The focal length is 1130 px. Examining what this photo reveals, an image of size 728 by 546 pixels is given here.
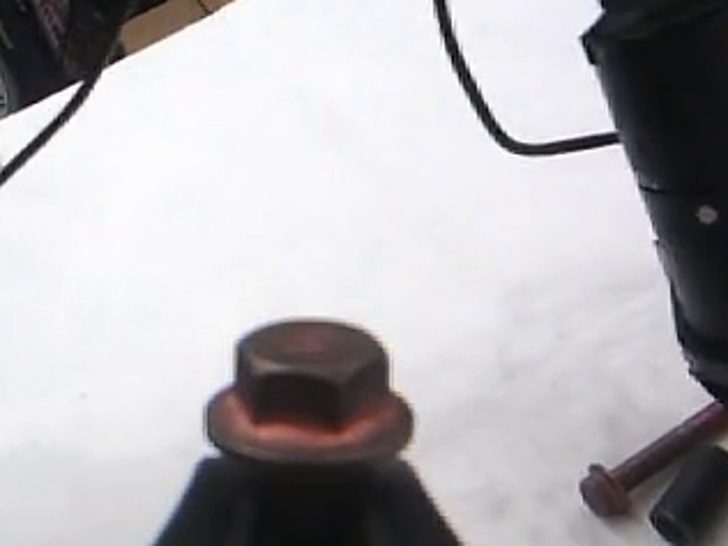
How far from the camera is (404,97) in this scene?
636 millimetres

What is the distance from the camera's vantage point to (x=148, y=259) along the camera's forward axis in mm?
595

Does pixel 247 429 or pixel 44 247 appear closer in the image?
pixel 247 429

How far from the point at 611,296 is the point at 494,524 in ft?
0.392

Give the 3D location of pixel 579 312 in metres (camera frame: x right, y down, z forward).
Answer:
(0.091, 0.016, 0.486)

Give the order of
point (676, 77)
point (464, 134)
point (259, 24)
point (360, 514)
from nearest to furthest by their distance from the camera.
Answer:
point (360, 514) → point (676, 77) → point (464, 134) → point (259, 24)

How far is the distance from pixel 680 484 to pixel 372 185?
9.67 inches

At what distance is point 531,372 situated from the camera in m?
0.470

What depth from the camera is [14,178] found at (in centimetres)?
68.9

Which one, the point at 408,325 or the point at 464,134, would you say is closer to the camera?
the point at 408,325

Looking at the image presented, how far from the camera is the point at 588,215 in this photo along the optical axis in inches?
20.75

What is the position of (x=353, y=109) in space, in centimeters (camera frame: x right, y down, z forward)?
(-0.6, -9.4, 64.1)

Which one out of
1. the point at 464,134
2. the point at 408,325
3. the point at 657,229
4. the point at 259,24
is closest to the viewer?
the point at 657,229

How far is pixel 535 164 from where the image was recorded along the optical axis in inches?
22.15

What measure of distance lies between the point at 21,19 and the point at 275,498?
1978 mm

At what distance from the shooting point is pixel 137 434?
50.5 centimetres

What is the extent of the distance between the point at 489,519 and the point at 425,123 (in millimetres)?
255

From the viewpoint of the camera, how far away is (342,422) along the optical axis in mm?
108

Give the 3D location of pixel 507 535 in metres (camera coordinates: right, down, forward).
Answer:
(0.052, 0.095, 0.419)

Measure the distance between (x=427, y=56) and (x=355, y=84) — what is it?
45 millimetres

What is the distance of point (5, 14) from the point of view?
192.0 cm

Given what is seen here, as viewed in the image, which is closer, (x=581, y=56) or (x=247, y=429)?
(x=247, y=429)

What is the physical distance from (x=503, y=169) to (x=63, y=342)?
0.781 feet
